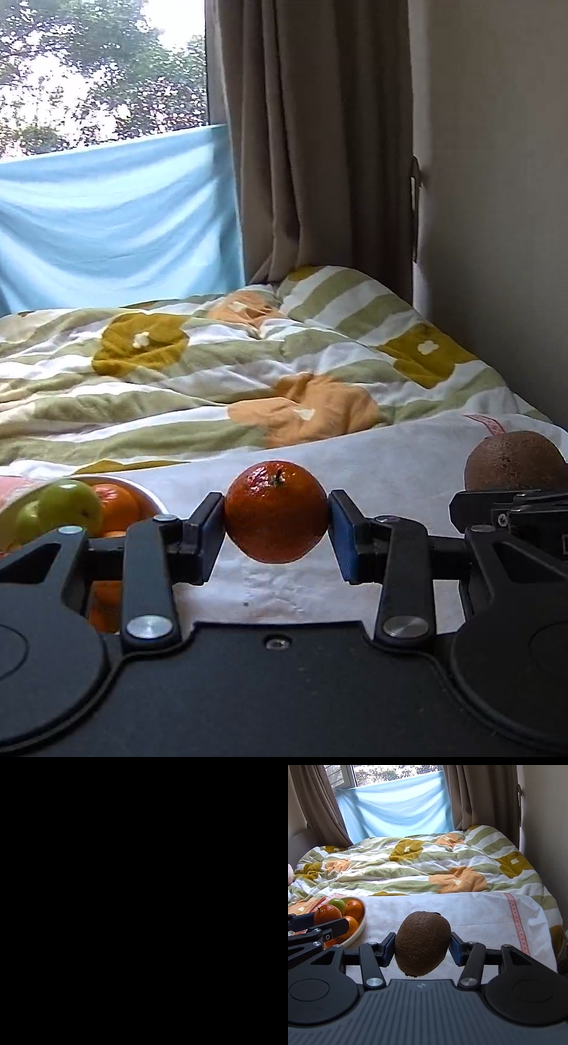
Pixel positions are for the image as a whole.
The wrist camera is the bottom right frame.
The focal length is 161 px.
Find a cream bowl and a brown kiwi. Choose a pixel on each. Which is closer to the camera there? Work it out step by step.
Cream bowl: pixel (361, 925), depth: about 36.5 cm
Brown kiwi: pixel (422, 944), depth: about 11.1 cm
Depths: 11.1 < 36.5
Answer: brown kiwi
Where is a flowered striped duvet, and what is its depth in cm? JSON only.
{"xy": [408, 866], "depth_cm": 95.6}
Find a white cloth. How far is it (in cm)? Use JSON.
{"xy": [472, 911], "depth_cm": 38.2}
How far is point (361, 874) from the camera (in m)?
0.966
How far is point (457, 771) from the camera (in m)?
0.896
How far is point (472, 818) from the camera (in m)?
1.105
